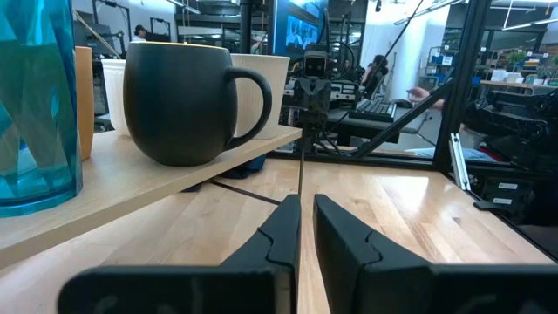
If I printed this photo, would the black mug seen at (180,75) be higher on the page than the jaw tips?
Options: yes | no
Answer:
yes
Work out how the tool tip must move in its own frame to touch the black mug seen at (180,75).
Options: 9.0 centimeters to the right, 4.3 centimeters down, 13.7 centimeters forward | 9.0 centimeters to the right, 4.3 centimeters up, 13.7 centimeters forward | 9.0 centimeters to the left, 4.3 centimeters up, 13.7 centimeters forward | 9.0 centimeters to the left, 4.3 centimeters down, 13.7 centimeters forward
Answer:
9.0 centimeters to the left, 4.3 centimeters up, 13.7 centimeters forward
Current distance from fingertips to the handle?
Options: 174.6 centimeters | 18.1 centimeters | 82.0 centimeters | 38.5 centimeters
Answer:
18.1 centimeters
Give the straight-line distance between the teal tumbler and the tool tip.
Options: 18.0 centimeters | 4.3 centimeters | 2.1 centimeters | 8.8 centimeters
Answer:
18.0 centimeters
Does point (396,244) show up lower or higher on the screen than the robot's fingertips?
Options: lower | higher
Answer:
lower
